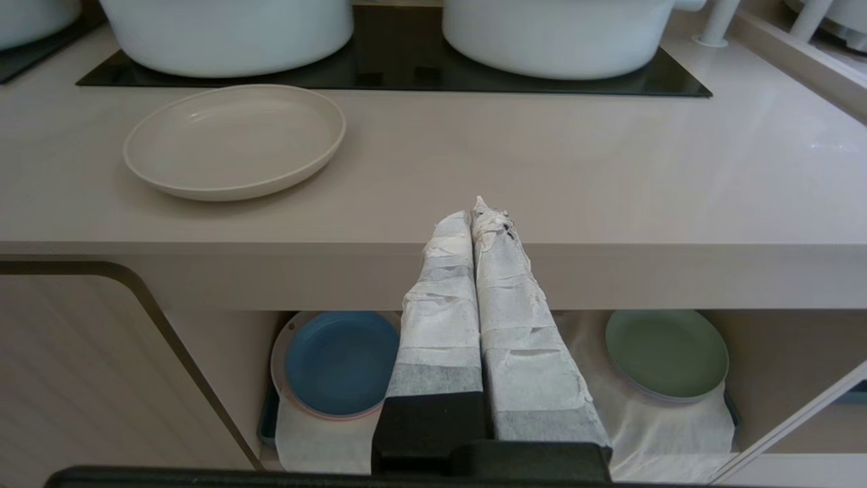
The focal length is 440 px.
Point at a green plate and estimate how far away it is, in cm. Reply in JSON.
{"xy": [666, 346], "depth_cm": 73.1}
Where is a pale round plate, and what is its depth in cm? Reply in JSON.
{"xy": [239, 141], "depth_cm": 42.8}
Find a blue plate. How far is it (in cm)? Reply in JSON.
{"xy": [341, 356], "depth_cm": 71.7}
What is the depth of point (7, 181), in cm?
37.7
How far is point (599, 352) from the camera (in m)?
0.73
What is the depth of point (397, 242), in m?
0.33
